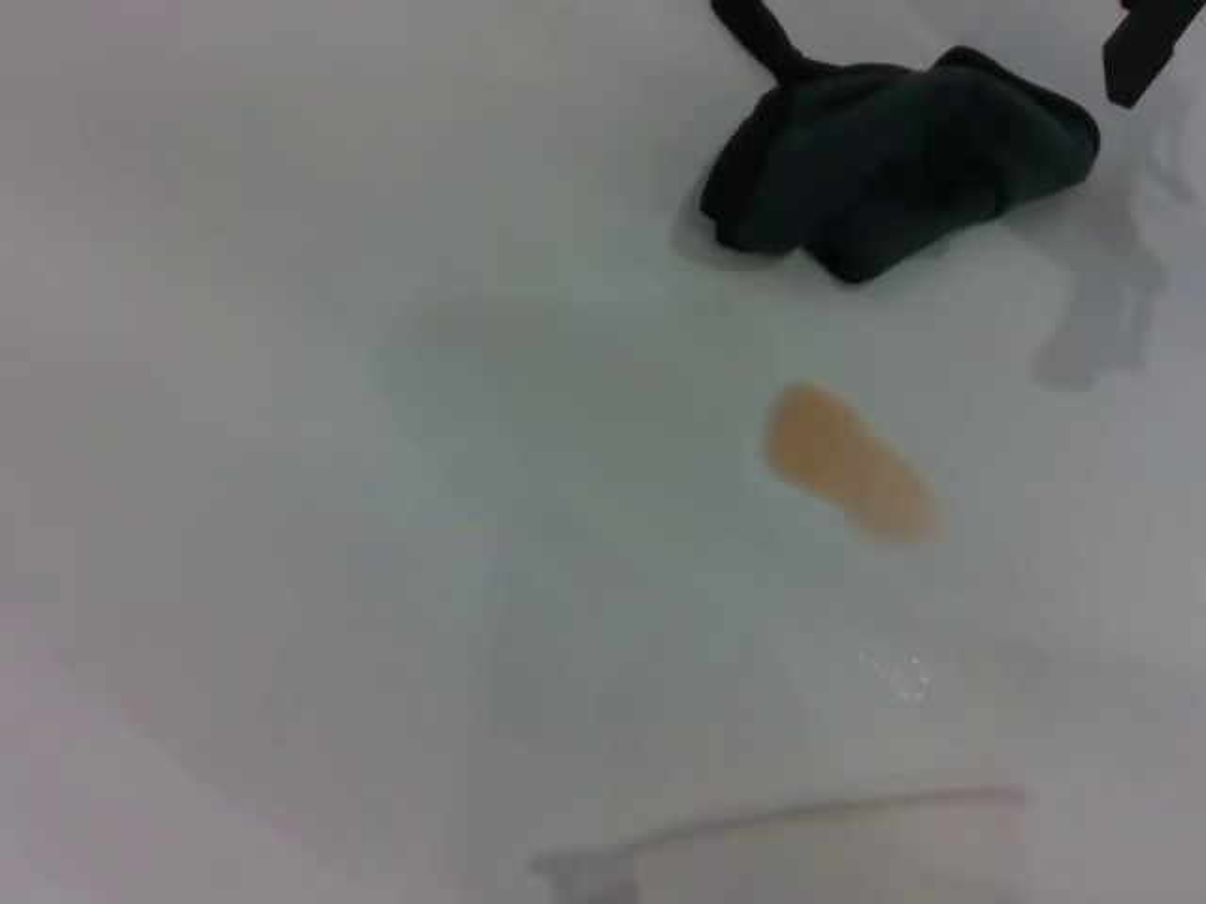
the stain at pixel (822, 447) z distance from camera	29.6 centimeters
